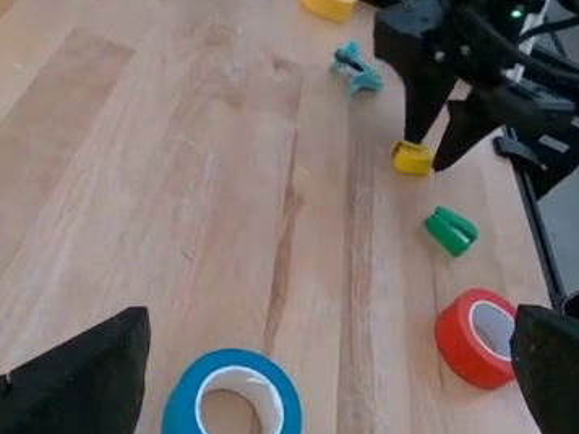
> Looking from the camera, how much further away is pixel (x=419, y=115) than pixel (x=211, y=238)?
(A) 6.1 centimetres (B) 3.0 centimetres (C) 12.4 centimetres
(C)
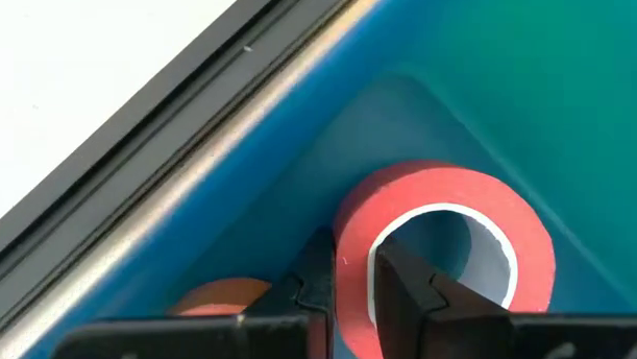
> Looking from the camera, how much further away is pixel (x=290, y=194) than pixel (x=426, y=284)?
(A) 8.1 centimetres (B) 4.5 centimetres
(B)
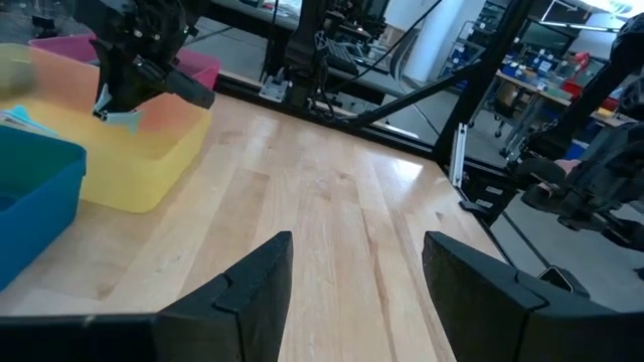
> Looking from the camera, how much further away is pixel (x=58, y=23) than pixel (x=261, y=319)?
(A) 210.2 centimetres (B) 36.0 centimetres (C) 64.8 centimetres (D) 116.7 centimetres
(A)
